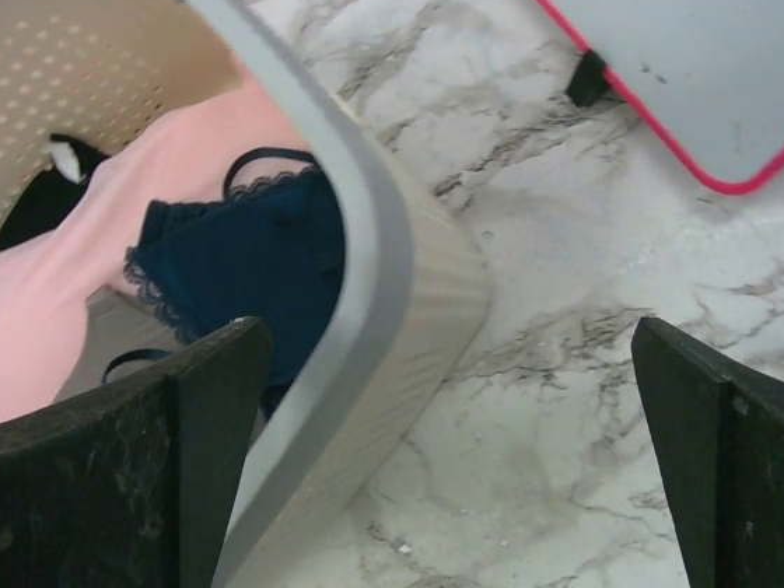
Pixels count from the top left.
Operator: Robot, how far are your fingertips from the dark blue garment at [237, 258]?
Robot: approximately 15.5 centimeters
Operator: you're the gripper. is the cream basket at [72, 27] less than 40 centimeters from your fingertips?
Robot: yep
